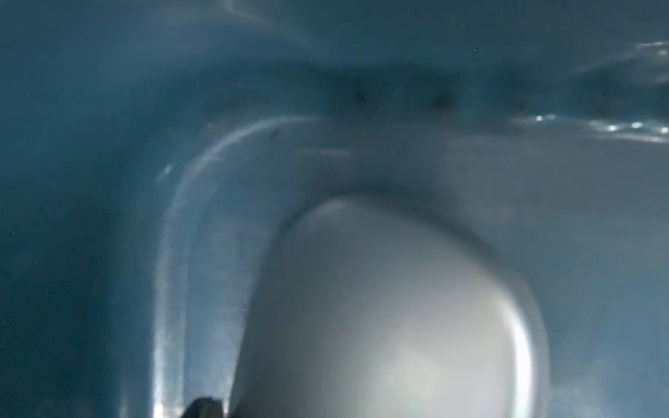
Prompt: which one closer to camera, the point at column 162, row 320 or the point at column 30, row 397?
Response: The point at column 30, row 397

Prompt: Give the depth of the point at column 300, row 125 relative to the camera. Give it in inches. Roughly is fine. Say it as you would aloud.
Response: Four inches

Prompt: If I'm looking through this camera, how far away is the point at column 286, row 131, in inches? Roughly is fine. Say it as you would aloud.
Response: Four inches

